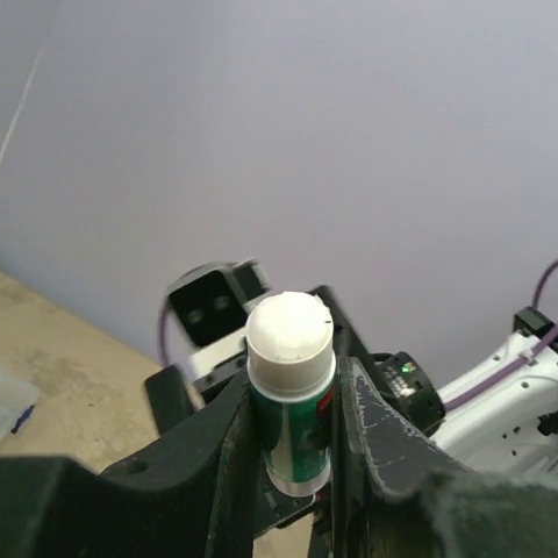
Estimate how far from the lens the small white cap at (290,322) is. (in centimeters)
About 10.2 centimeters
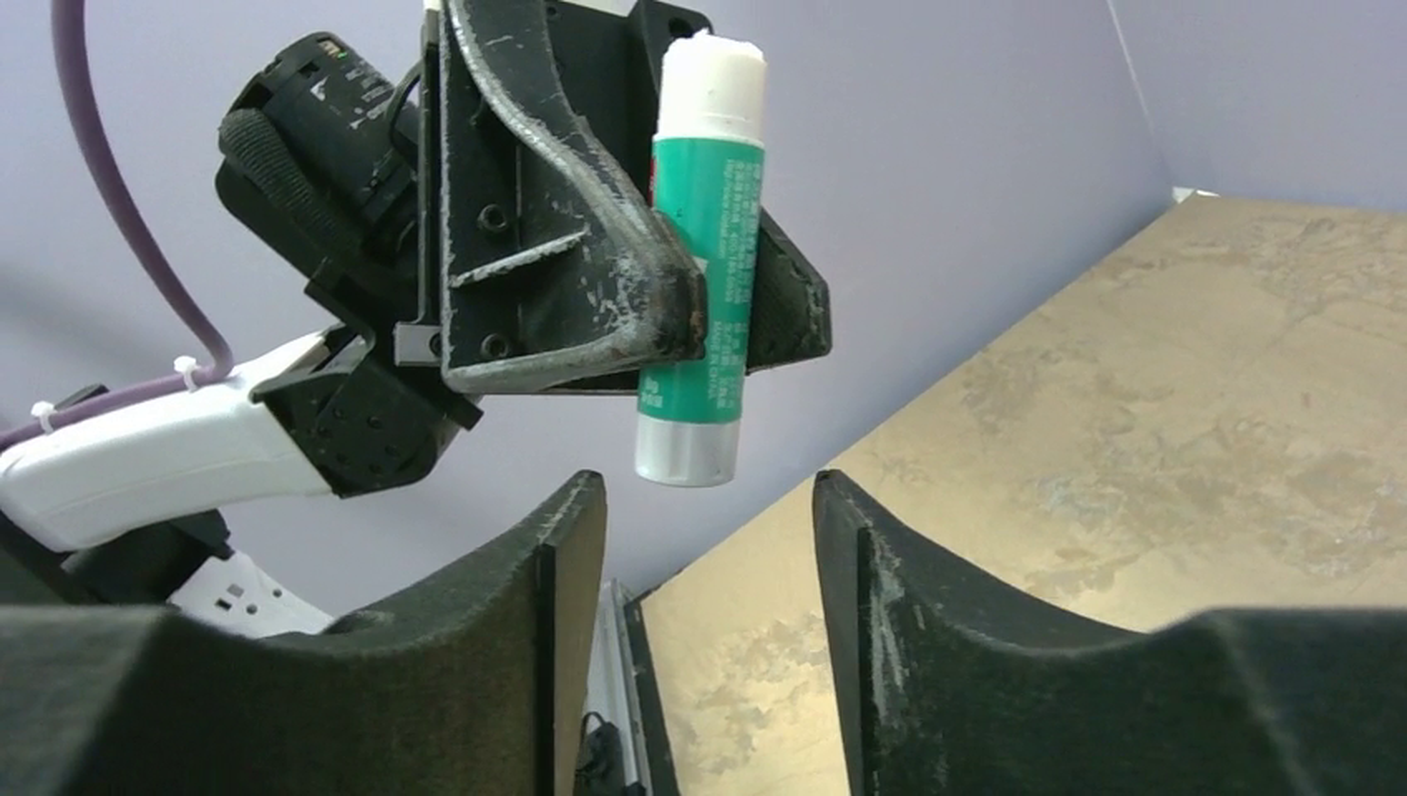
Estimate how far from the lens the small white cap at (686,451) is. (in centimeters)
About 12.3 centimeters
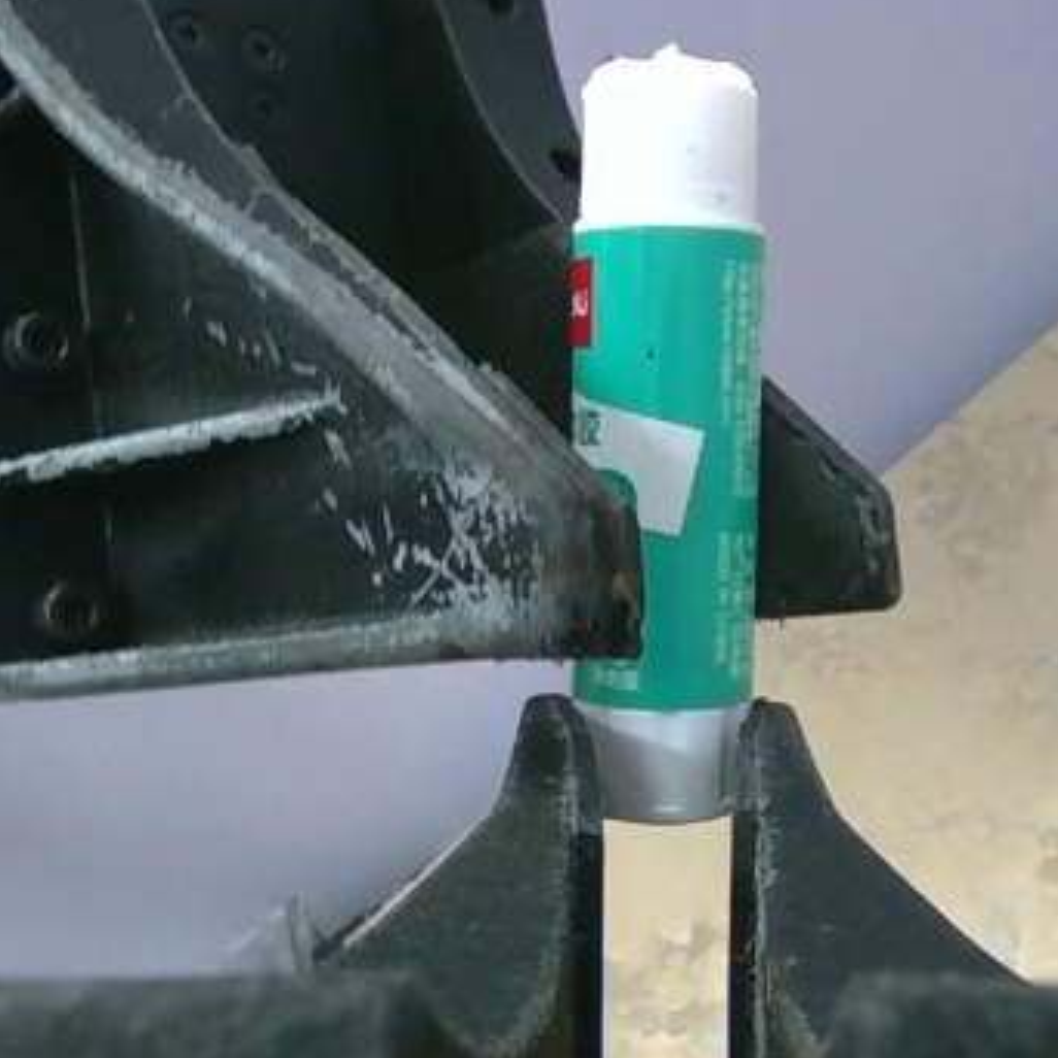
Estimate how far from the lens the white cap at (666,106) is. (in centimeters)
About 12.8 centimeters
